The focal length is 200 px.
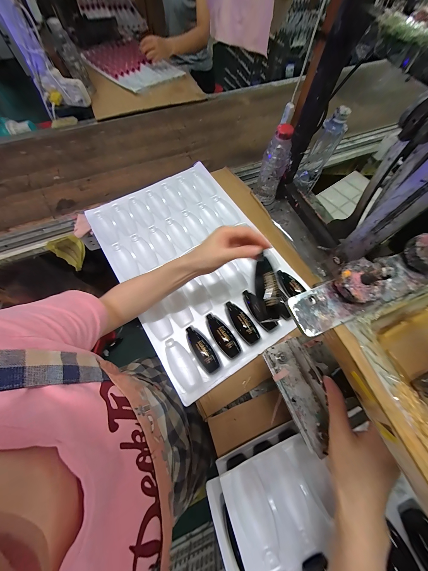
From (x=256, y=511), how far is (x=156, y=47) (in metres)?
1.480

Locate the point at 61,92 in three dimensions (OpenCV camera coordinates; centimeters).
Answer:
(-57.9, -73.4, 76.9)

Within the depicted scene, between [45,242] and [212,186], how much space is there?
0.544 m

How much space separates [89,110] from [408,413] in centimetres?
123.8

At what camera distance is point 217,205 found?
59.8 cm

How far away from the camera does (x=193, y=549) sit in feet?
2.850

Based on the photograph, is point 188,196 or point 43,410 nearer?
point 43,410

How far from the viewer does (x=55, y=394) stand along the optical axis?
0.649 ft

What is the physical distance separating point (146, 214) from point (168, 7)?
1210 millimetres

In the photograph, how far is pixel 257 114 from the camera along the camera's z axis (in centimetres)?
86.3

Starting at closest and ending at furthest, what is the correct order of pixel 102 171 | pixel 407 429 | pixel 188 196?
pixel 407 429, pixel 188 196, pixel 102 171

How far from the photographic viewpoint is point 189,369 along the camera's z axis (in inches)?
16.56

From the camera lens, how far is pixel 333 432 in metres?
0.224

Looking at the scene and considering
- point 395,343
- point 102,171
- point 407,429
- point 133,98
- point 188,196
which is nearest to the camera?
point 407,429

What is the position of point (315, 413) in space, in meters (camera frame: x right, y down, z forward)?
(0.135, 0.170, 0.269)

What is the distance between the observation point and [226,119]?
2.788 ft

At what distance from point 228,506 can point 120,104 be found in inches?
48.72

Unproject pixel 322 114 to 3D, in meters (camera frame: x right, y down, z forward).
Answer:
(0.233, -0.367, 0.434)

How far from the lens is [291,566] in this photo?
0.257 meters

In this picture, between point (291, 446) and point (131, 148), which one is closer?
point (291, 446)

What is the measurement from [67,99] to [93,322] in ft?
3.283

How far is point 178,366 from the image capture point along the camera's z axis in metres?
0.431
